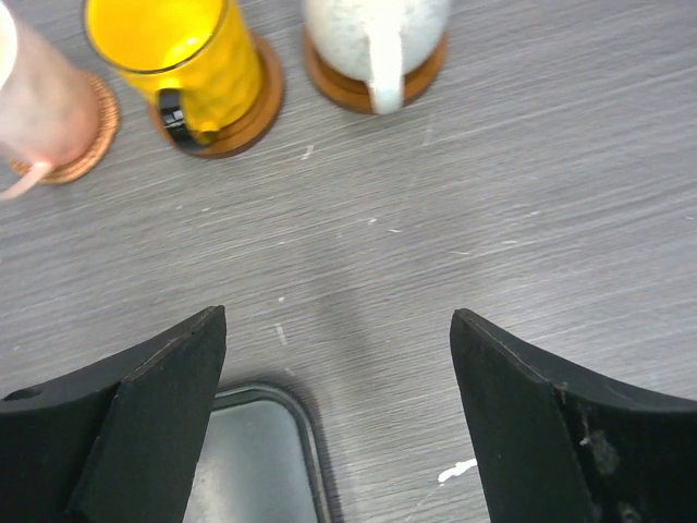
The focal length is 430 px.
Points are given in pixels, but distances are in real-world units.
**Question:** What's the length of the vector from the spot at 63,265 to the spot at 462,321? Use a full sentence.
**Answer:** distance from the spot at 63,265 to the spot at 462,321 is roughly 12.6 in

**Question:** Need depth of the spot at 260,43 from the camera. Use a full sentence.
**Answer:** The depth of the spot at 260,43 is 13.0 in.

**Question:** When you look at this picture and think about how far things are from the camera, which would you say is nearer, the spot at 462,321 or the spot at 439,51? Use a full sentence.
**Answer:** Comparing the spot at 462,321 with the spot at 439,51, the nearer to the camera is the spot at 462,321.

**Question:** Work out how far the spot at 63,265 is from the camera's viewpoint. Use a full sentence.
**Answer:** The camera depth at the spot at 63,265 is 12.9 in.

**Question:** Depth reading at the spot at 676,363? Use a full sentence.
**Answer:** The estimated depth of the spot at 676,363 from the camera is 10.9 in.

